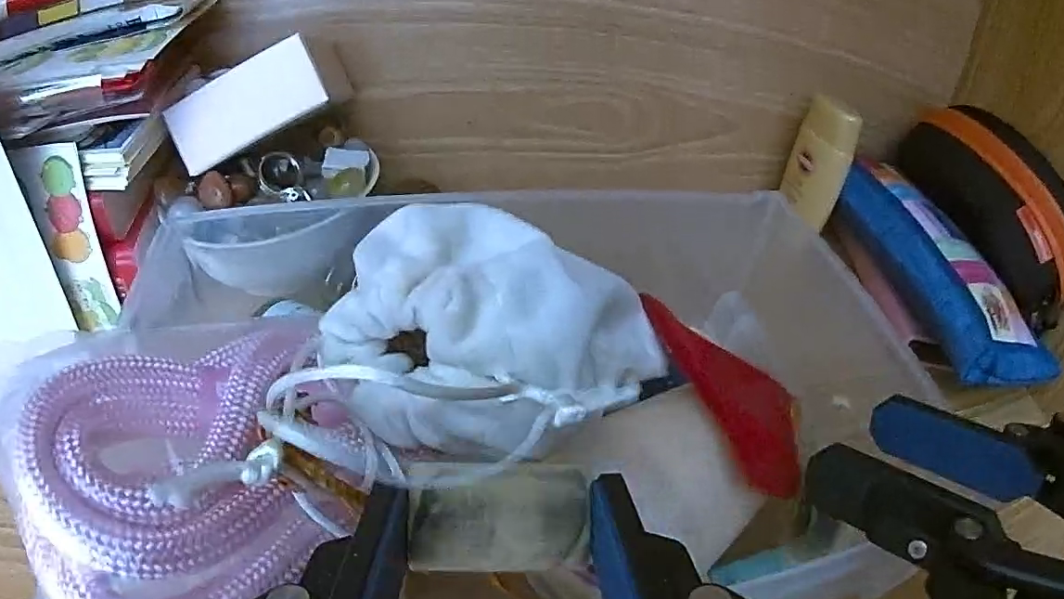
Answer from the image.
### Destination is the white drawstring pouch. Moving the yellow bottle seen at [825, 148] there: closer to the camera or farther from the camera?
closer

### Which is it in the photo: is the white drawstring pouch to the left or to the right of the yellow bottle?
left

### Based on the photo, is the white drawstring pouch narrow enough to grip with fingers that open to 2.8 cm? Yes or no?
No

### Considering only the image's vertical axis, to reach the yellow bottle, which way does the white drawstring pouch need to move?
up

